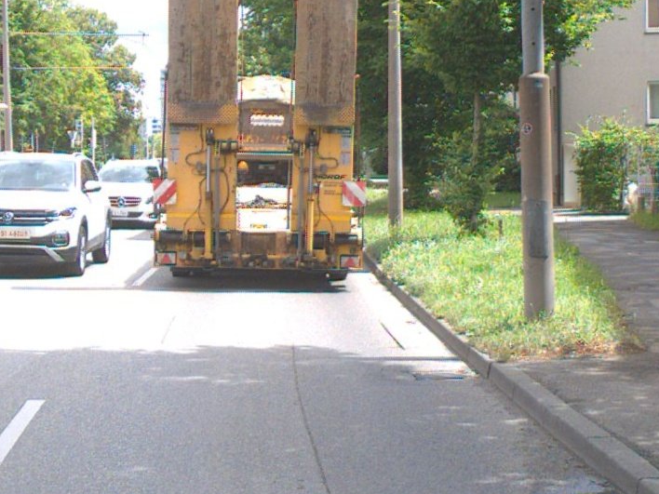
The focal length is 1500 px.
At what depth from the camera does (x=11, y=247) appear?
62.9 ft

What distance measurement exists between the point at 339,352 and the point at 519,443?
13.2 feet

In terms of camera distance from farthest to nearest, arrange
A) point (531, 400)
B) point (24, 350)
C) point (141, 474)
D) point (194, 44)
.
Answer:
1. point (194, 44)
2. point (24, 350)
3. point (531, 400)
4. point (141, 474)

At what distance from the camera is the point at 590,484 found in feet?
24.5

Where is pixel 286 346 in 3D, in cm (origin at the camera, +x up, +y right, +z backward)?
(-78, -36, -1256)

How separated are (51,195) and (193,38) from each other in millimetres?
3604

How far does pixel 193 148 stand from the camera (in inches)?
690

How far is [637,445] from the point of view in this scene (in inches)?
306

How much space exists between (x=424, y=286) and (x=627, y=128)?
1164 inches

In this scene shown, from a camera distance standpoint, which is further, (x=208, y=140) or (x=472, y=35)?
(x=472, y=35)

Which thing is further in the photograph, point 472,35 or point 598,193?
point 598,193

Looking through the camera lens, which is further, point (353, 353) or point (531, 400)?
point (353, 353)

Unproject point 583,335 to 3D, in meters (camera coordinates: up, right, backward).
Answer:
(-0.63, 1.89, -11.40)

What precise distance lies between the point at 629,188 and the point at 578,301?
86.3 feet

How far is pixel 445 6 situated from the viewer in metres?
22.3

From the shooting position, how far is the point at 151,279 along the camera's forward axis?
1937cm

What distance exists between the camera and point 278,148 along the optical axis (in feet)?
93.5

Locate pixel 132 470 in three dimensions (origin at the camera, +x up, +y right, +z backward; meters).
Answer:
(-1.05, -0.98, -7.49)

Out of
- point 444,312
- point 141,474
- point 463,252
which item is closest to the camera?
point 141,474

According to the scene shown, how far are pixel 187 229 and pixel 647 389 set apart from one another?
8911 millimetres

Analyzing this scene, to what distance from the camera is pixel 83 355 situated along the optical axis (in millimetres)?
11693

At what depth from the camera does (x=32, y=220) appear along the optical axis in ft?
62.9

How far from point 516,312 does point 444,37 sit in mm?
10477
